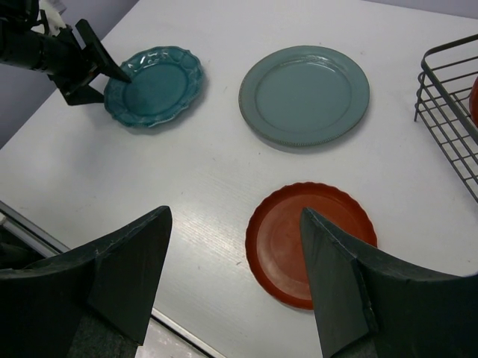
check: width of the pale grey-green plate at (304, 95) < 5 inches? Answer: No.
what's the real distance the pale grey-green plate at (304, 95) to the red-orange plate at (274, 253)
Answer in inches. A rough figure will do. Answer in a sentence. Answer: I'd say 11 inches.
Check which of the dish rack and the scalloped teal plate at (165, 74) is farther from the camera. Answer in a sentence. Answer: It's the scalloped teal plate.
